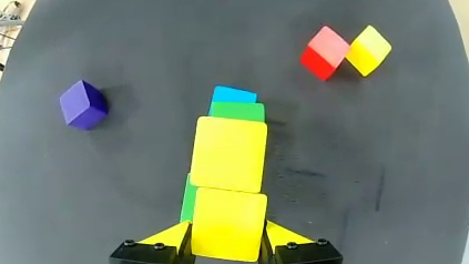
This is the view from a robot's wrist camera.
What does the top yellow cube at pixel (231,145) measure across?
roughly 3 centimetres
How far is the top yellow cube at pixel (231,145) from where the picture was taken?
About 9 centimetres.
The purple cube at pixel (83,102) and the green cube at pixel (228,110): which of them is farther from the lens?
The purple cube is more distant.
